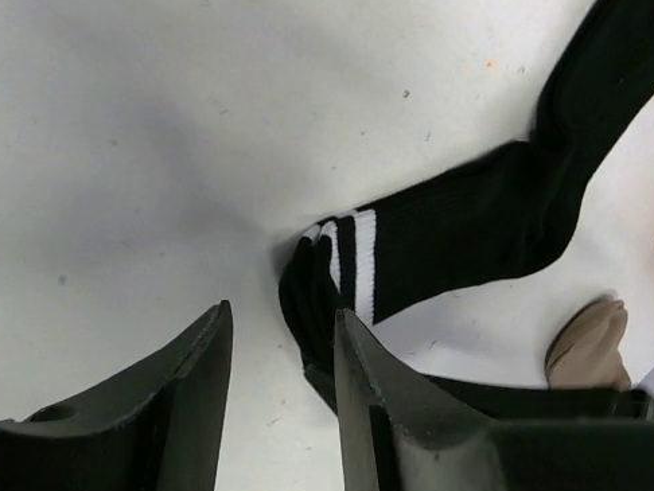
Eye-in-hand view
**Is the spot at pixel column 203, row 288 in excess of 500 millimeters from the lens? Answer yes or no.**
No

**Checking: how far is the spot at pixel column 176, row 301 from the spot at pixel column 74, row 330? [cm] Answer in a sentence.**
The spot at pixel column 176, row 301 and the spot at pixel column 74, row 330 sit about 3.8 centimeters from each other.

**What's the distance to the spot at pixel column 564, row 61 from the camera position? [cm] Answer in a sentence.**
Seen from the camera, the spot at pixel column 564, row 61 lies at a depth of 24.6 centimeters.

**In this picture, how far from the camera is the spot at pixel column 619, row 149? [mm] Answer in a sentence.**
In this image, the depth of the spot at pixel column 619, row 149 is roughly 317 millimeters.

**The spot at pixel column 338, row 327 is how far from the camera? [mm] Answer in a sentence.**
Along the camera's viewing axis, the spot at pixel column 338, row 327 is 133 millimeters out.

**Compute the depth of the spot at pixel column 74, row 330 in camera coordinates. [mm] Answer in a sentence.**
The camera sees the spot at pixel column 74, row 330 at a depth of 183 millimeters.

